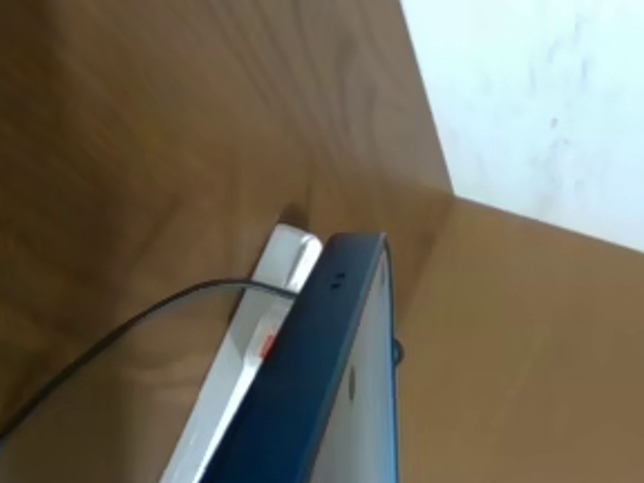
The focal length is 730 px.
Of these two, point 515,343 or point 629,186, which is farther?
point 515,343

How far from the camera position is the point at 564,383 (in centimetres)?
84.1

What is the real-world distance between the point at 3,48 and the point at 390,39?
1.264ft

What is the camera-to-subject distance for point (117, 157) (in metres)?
0.356

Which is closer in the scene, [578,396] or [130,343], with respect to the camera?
[130,343]

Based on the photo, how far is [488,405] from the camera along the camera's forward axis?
0.859 m

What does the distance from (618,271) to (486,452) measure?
0.895ft

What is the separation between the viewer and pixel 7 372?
1.096 feet

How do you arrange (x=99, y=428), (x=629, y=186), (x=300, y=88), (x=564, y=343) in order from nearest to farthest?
(x=99, y=428) < (x=300, y=88) < (x=629, y=186) < (x=564, y=343)

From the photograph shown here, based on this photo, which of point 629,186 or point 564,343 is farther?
point 564,343

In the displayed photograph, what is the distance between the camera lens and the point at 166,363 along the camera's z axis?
45.9 cm

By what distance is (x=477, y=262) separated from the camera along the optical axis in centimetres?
93.1

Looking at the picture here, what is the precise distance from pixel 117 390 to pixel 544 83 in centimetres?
43.3

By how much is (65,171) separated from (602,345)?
69.8 cm

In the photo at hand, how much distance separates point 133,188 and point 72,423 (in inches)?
5.12

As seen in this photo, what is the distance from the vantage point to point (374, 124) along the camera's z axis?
0.639m

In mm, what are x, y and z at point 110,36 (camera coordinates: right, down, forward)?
(-91, -88, 328)

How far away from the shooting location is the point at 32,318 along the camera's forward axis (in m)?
0.337

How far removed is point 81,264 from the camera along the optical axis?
1.175ft

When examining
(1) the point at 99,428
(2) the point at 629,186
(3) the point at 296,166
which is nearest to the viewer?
(1) the point at 99,428

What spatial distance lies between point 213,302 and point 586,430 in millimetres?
531

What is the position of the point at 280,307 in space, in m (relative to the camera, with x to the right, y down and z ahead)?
(-0.028, 0.047, 0.510)

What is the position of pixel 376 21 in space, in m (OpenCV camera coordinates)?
(0.043, -0.170, 0.576)
